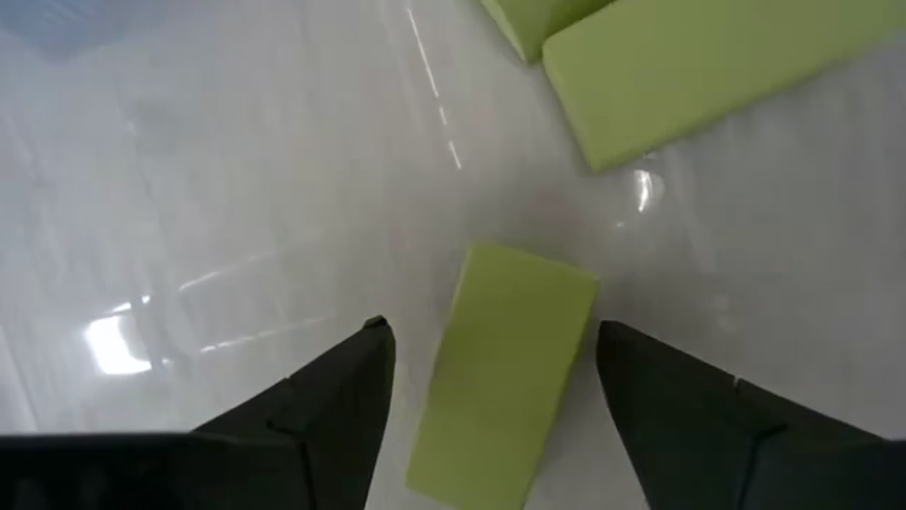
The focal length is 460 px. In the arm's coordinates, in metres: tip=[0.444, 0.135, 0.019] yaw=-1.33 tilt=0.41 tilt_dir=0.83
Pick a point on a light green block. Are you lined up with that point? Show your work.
Light green block: pixel (540, 26)
Going straight down, the gripper lands at: (499, 339)
Error right in the picture ≈ 0.011 m
Error up in the picture ≈ 0.068 m
Picture right, in the arm's axes = (cos(yaw), sin(yaw)) = (cos(-1.33), sin(-1.33)) = (0.238, -0.971)
Picture up, in the arm's axes = (-sin(yaw), cos(yaw)) = (0.971, 0.238)
Move = error right × picture right + error up × picture up = 0.011 × (0.238, -0.971) + 0.068 × (0.971, 0.238) = (0.069, 0.006) m
Target = tip + move = (0.444, 0.135) + (0.069, 0.006) = (0.513, 0.141) m
Distance to move = √(0.069² + 0.006²) = 0.069 m
Lined up (within 0.02 m)? 0.069 ≥ 0.02, so no
